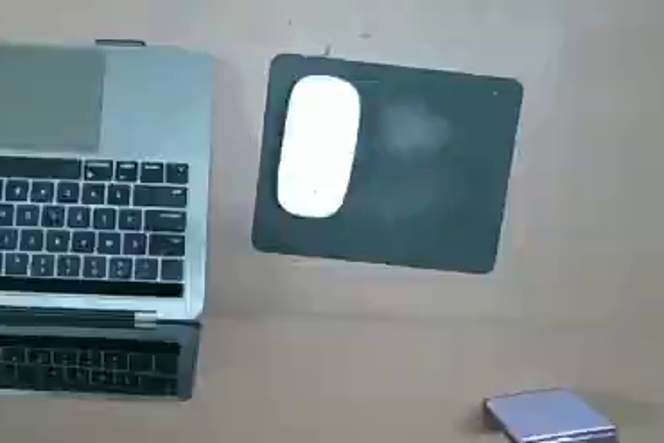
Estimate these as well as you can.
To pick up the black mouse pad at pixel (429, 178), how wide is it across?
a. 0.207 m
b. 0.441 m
a.
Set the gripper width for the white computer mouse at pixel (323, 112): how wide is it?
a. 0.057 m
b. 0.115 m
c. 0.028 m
a.
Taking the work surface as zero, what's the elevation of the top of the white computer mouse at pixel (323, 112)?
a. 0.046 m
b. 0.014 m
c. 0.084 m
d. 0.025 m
d.
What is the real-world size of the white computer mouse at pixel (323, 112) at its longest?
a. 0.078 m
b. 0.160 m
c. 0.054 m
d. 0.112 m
d.
